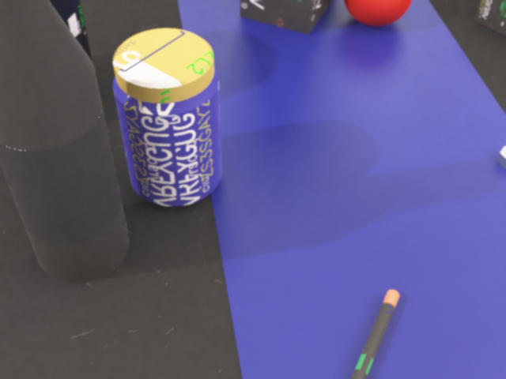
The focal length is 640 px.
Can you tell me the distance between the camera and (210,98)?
0.39 m

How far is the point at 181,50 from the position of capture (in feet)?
1.28

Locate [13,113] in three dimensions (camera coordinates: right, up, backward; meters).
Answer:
(-0.113, 0.036, -0.302)

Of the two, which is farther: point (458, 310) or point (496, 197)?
point (496, 197)

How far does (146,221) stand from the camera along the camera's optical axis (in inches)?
17.27

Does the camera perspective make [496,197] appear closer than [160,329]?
No

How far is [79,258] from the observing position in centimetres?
38.6

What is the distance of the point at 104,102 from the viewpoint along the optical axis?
0.53 m

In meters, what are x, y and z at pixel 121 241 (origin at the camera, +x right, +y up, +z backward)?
(-0.083, -0.033, -0.406)

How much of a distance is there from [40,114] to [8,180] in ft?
0.21

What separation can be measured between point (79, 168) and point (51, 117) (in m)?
0.04

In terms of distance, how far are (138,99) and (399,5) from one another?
299 mm

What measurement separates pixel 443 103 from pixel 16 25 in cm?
35.9

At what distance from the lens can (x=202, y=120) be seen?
39.6cm

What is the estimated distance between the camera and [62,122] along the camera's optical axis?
1.026 ft

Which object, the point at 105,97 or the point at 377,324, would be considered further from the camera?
the point at 105,97

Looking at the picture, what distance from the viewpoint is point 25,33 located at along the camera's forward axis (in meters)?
0.29

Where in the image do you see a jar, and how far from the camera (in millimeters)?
(169, 115), 381 millimeters
